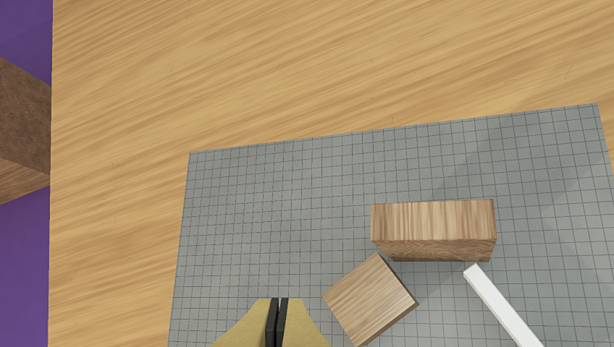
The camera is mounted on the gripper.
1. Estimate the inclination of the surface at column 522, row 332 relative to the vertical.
90°
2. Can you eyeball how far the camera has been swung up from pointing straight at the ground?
27°
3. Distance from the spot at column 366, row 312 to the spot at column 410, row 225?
9.3 centimetres
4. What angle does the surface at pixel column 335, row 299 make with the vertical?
90°
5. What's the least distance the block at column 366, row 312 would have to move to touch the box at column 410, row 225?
0.5 centimetres
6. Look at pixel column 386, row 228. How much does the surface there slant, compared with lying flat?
0°
